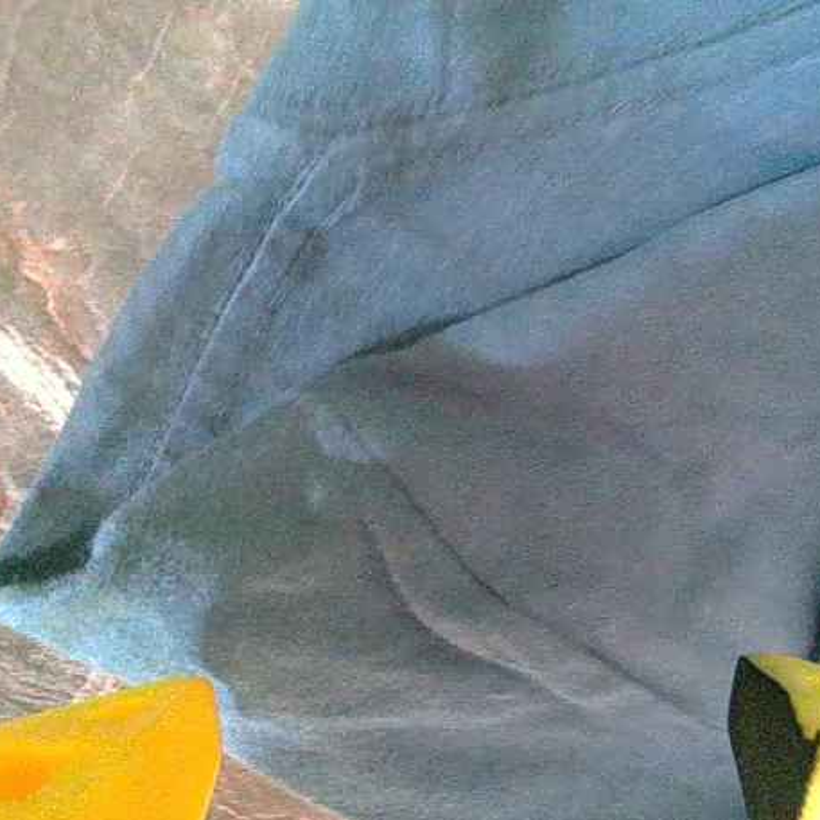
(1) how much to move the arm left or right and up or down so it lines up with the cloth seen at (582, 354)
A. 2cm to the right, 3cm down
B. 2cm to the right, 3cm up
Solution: B
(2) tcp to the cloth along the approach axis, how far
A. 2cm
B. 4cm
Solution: B
